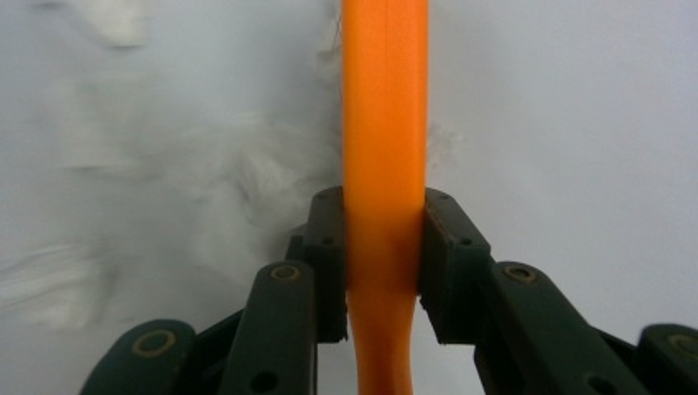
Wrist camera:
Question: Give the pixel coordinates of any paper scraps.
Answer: (204, 176)

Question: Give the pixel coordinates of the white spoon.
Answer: white spoon not visible

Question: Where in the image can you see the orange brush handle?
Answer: (384, 165)

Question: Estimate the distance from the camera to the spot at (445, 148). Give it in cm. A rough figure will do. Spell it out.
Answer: seventeen centimetres

